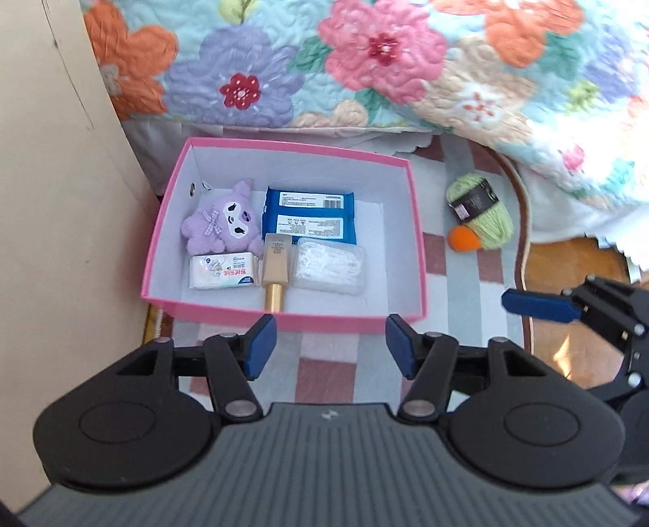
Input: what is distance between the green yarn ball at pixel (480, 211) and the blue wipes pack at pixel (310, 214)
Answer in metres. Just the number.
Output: 0.245
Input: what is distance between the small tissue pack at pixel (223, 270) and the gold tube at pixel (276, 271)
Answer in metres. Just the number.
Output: 0.064
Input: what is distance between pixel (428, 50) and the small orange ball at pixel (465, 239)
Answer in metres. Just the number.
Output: 0.270
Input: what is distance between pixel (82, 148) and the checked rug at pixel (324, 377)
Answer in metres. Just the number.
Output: 0.340
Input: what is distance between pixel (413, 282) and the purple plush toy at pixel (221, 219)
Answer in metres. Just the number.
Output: 0.234
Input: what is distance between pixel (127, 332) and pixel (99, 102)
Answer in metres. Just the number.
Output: 0.237
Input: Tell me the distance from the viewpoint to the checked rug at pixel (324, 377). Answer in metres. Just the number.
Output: 0.336
